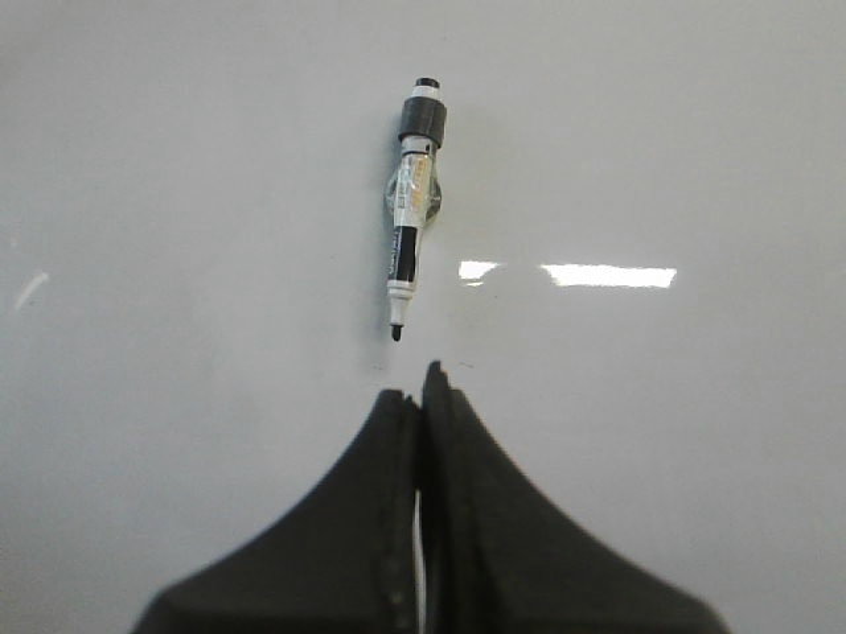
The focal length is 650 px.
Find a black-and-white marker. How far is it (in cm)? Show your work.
Location: (413, 194)
Edge pixels: (403, 326), (421, 79)
Apparent span = √((421 - 403)² + (326 - 79)²) = 248 px
Real span ≈ 12.9 cm
Distance from the camera = focal length · real span / apparent span = 650 · 12.9 / 248 = 33.8 cm
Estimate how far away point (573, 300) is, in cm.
35.7
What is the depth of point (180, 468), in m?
0.35
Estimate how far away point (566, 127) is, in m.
0.36
